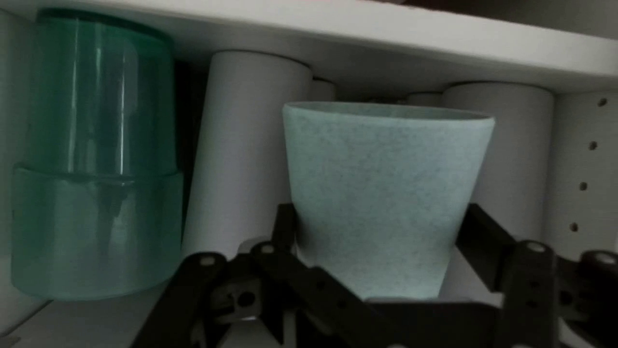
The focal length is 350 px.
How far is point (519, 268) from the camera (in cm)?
10.1
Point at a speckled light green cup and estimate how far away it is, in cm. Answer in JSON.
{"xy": [385, 160], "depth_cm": 11.7}
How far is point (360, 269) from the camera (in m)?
0.136
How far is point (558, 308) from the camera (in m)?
0.085
